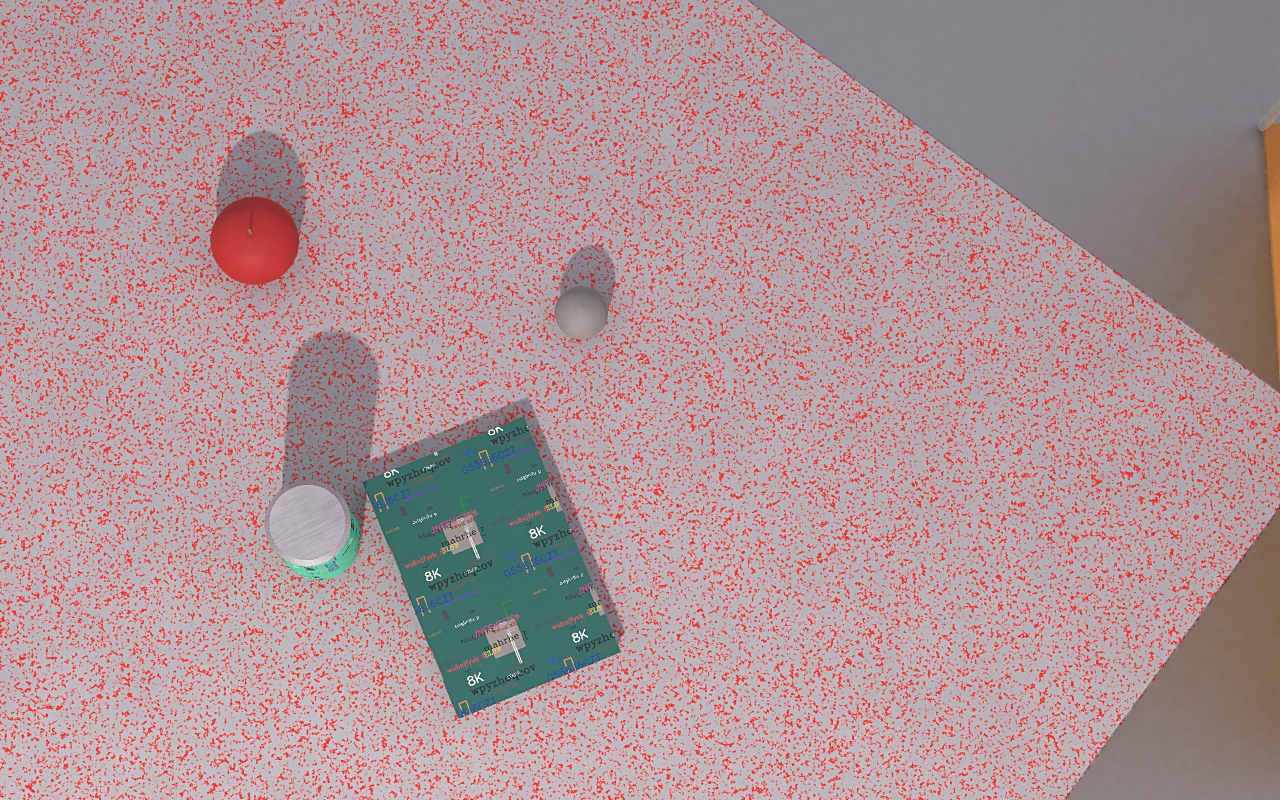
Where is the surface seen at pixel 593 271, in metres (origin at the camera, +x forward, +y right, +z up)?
(2.808, -0.038, 0.104)

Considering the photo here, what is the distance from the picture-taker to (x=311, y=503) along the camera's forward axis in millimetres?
2655

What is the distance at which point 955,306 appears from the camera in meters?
2.807

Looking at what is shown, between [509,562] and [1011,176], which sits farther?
[1011,176]

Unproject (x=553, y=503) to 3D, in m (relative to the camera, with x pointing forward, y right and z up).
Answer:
(2.764, -0.069, -0.082)

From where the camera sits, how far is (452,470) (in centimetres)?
276.7

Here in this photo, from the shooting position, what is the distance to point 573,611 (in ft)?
9.026

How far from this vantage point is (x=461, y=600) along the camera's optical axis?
2.751 meters

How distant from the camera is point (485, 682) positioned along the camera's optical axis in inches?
107.96

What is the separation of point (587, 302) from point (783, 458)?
202mm

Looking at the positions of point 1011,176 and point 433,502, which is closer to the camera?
point 433,502

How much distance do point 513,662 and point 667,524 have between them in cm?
16.6

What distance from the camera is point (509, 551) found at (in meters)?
2.758

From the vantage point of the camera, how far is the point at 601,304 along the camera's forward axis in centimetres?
276.9

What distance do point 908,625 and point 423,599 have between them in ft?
1.266

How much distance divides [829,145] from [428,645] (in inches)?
20.43

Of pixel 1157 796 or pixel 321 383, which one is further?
pixel 1157 796

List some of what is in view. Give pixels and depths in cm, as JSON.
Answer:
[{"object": "can", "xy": [313, 530], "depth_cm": 265.2}, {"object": "book", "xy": [491, 567], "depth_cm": 275.6}]
